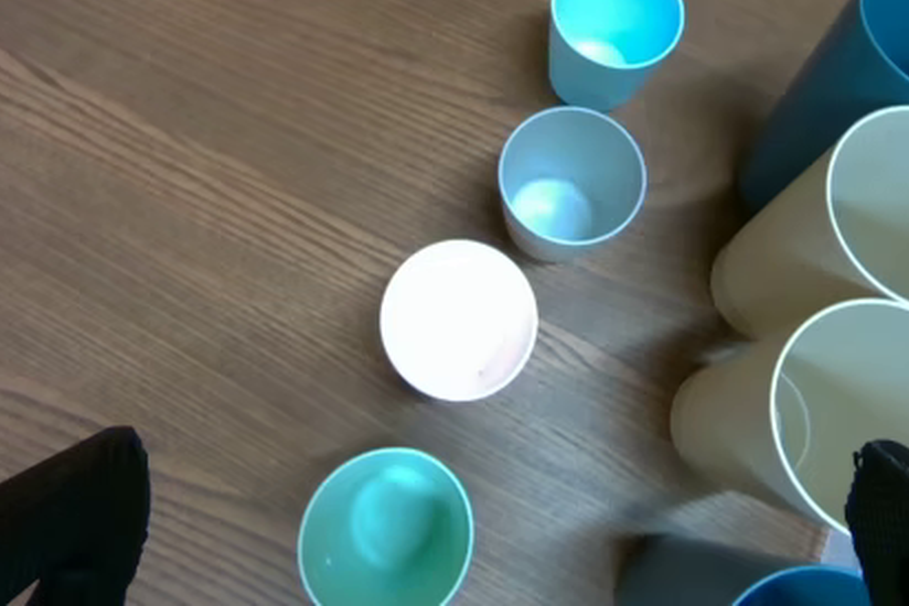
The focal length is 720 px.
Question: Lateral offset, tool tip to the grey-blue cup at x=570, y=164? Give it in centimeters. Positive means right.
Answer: +3.8

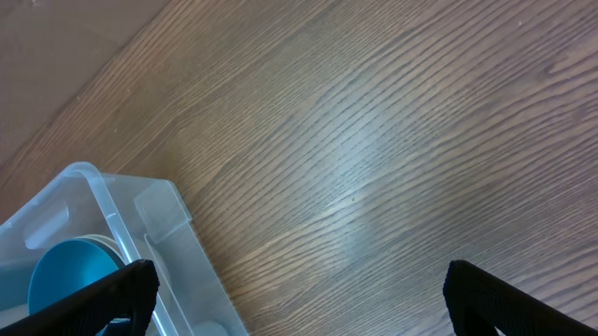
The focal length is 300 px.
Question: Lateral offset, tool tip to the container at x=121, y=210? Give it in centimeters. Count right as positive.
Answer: -18.3

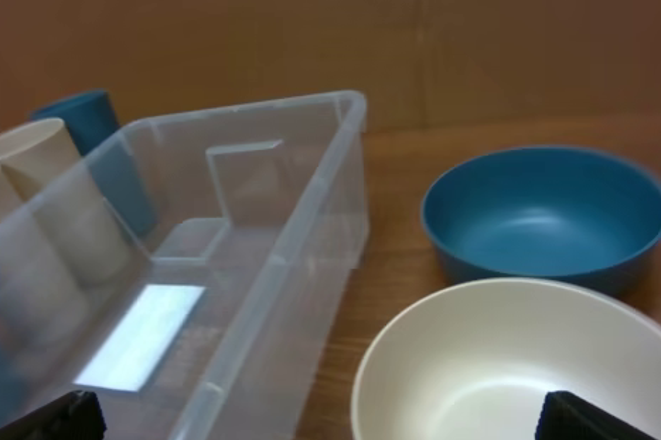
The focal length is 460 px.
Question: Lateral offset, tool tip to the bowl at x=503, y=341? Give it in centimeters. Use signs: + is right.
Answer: +12.1

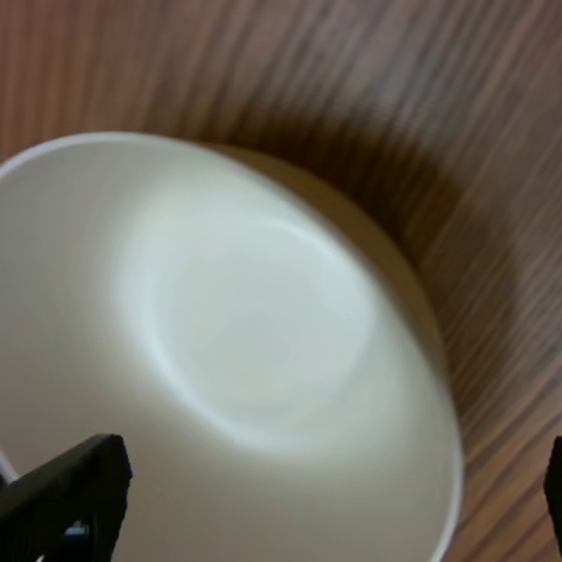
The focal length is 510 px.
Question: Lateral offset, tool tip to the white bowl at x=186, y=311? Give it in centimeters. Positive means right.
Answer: -5.9

